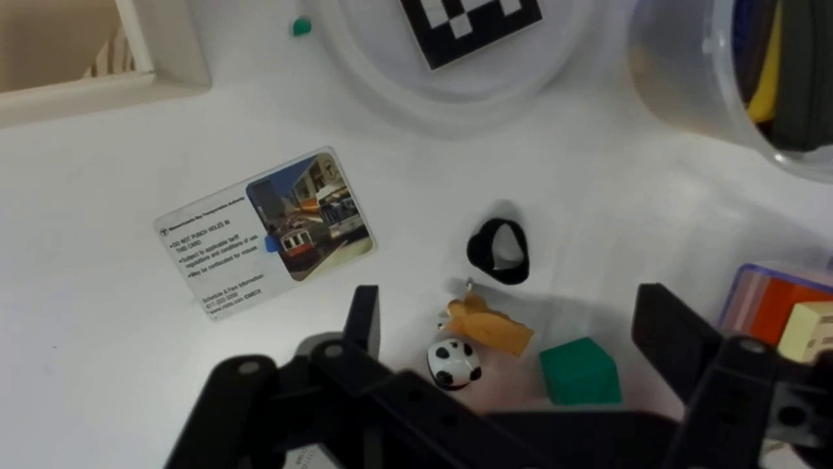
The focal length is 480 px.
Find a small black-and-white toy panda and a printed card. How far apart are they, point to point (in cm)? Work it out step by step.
Small black-and-white toy panda: at (454, 363), depth ≈ 22.6 cm
Printed card: at (220, 260), depth ≈ 21.7 cm
Difference in the image plane ≈ 11.8 cm
Depth difference = 22.6 - 21.7 = 0.9 cm
Distance = √(difference in the image plane² + depth difference²) = √(11.8² + 0.9²) = 11.8 cm
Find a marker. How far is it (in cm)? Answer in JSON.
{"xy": [470, 26], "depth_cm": 20.3}
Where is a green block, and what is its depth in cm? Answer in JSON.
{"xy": [582, 372], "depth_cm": 23.0}
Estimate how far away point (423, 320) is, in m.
0.239
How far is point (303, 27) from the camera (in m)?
0.195
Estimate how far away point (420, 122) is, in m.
0.212
